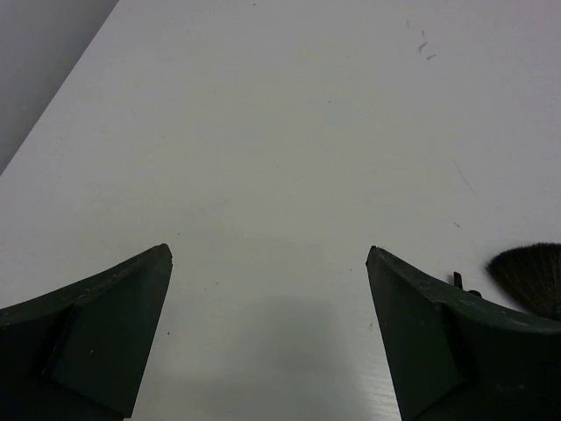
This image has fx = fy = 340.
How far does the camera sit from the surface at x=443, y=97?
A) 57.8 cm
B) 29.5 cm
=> B)
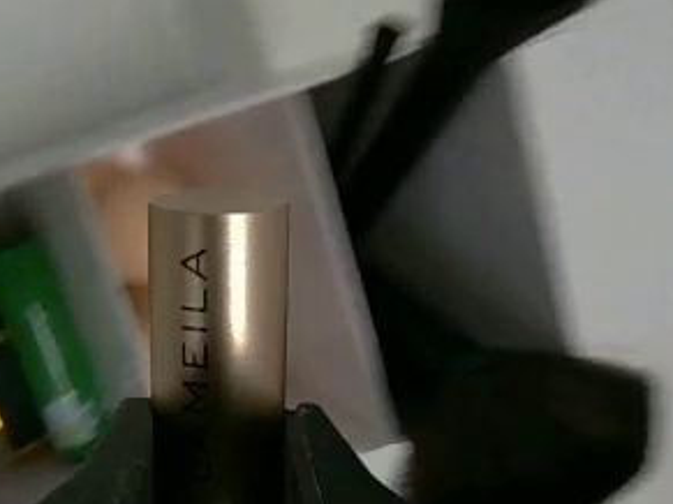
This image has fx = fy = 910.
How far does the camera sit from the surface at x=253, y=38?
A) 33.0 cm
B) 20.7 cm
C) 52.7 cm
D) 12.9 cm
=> A)
